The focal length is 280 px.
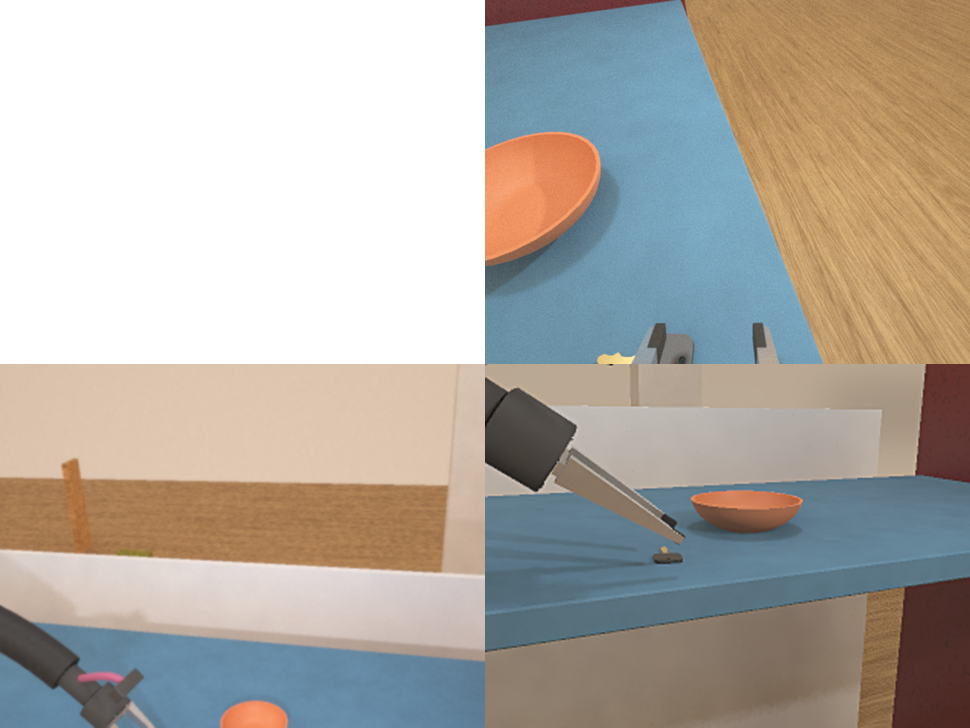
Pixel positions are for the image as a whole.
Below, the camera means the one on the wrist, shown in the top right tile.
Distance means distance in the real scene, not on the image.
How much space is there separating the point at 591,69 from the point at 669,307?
392mm

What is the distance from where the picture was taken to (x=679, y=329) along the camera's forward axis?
0.166m

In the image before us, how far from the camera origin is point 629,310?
0.576 feet

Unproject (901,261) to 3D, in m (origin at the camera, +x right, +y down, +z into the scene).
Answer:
(0.624, 0.283, 1.005)

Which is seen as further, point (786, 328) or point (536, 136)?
point (536, 136)

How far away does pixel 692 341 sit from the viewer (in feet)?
0.518

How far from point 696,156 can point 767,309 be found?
154 millimetres

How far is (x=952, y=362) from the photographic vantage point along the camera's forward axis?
792 millimetres

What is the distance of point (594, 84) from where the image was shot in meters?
0.391

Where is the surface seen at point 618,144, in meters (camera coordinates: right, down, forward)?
(-0.114, -0.039, 0.293)

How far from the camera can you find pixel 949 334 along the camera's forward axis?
839mm

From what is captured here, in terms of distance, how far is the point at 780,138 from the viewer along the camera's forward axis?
152.3 centimetres

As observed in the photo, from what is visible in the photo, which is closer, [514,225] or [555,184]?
[514,225]

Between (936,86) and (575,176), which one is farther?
(936,86)

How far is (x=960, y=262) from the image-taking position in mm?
989

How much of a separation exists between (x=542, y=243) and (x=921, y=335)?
3.442ft

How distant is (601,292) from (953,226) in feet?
4.324
